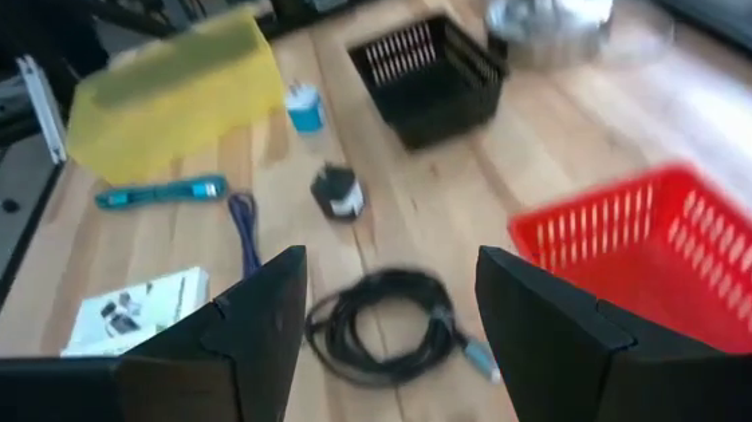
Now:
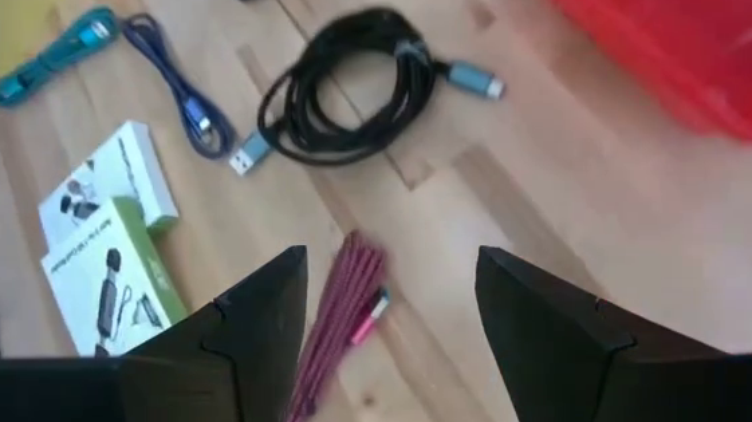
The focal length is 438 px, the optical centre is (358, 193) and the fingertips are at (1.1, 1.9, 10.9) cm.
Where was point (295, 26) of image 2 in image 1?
[360, 255]
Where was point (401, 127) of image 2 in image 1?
[417, 373]
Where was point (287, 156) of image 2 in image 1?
[316, 354]
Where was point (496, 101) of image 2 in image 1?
[497, 384]
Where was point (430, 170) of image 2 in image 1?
[428, 419]
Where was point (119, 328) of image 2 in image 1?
out of view
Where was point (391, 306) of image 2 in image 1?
out of view
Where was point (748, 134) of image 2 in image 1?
out of view
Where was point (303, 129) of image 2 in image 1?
[338, 340]
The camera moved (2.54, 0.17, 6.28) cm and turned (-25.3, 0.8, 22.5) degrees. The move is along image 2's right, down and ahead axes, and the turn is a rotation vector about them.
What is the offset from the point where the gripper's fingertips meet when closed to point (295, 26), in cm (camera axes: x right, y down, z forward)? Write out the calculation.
Match in image 1: (360, 255)
Lens distortion: small
Corrected for the turn = (360, 255) rotated by (25.3, -0.8, -22.5) degrees = (339, 58)
Parallax in x = 339 - 295 = 44 px
Pixels from centre = 339 - 358 = -19 px
Depth = (focal length * move right - pixels from centre * move ahead) / parallax = (438 * 2.54 - (-19) * 6.28) / 44 = (1112.52 - (-119.32)) / 44 = 1231.84 / 44 = 28.0 cm
Right of the camera = (x - centre x) * depth / focal length = (295 - 358) * 28.0 / 438 = -4.0 cm
Down from the camera = (y - centre y) * depth / focal length = (26 - 193) * 28.0 / 438 = -10.7 cm
Offset = (right, down, depth) - fingertips = (-4.0, -10.7, 28.0) - (1.1, 1.9, 10.9) = (-5.1, -12.6, 17.1) cm
If I closed now, would that point be between the fingertips? no
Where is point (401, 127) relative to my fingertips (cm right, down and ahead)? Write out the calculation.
Match in image 1: (417, 373)
Lens distortion: small
Corrected for the turn = (417, 373) rotated by (25.3, -0.8, -22.5) degrees = (431, 143)
Parallax in x = 431 - 401 = 30 px
Pixels from centre = 431 - 358 = 73 px
Depth = (focal length * move right - pixels from centre * move ahead) / parallax = (438 * 2.54 - 73 * 6.28) / 30 = (1112.52 - 458.44) / 30 = 654.08 / 30 = 21.8 cm
Right of the camera = (x - centre x) * depth / focal length = (401 - 358) * 21.8 / 438 = 2.1 cm
Down from the camera = (y - centre y) * depth / focal length = (127 - 193) * 21.8 / 438 = -3.3 cm
Offset = (right, down, depth) - fingertips = (2.1, -3.3, 21.8) - (1.1, 1.9, 10.9) = (1.0, -5.2, 10.9) cm
If I closed now, would that point be between the fingertips? no
